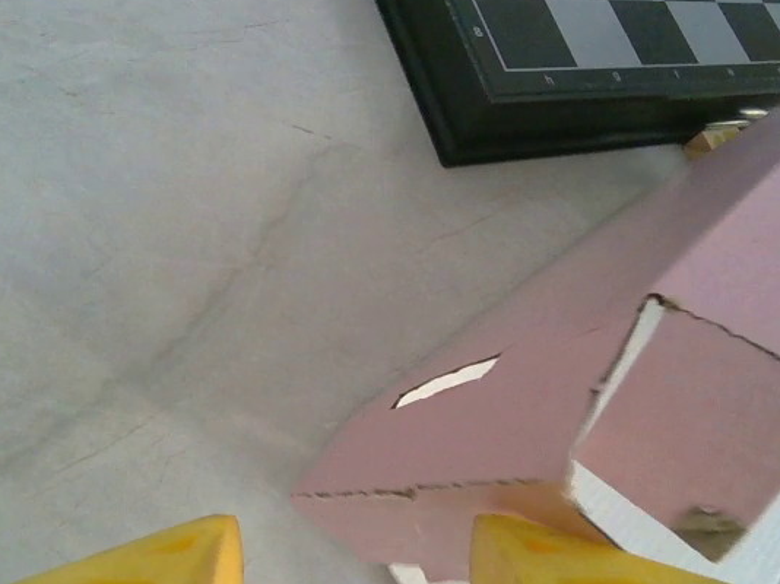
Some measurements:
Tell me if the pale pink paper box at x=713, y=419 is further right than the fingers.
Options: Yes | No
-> Yes
